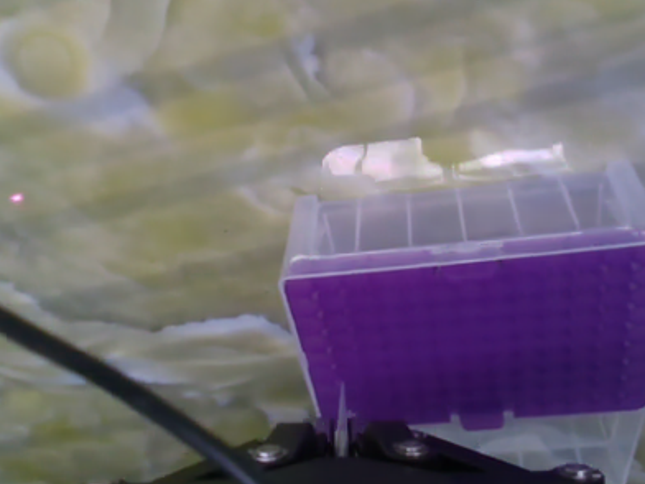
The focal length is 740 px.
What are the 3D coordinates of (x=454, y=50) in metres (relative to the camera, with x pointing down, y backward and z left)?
(-0.060, -0.229, -0.041)

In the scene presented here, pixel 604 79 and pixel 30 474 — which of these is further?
pixel 30 474

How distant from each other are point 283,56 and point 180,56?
3.3cm

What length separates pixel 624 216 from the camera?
234 mm

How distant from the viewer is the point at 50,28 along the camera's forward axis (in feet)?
0.765

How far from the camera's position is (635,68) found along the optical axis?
22.9 cm

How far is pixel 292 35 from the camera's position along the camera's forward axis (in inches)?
9.03

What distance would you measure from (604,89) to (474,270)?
0.072 metres

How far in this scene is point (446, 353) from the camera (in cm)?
25.3

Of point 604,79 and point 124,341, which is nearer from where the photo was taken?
point 604,79

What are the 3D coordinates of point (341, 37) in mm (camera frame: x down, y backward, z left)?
(-63, -229, -6)

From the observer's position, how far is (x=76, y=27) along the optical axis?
232mm

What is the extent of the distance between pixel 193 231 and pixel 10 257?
75 mm

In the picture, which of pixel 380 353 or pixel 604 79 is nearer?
pixel 604 79

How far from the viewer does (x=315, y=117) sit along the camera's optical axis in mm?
248

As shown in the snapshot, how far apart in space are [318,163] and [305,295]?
0.049m

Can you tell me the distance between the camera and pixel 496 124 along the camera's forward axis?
245 mm

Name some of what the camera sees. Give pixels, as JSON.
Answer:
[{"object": "black cable", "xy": [38, 348]}]
